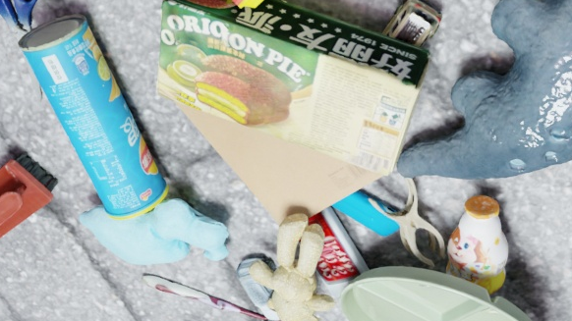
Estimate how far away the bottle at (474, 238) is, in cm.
93.4
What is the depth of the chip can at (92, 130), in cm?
92.7
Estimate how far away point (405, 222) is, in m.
0.92
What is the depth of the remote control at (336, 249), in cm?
100.2
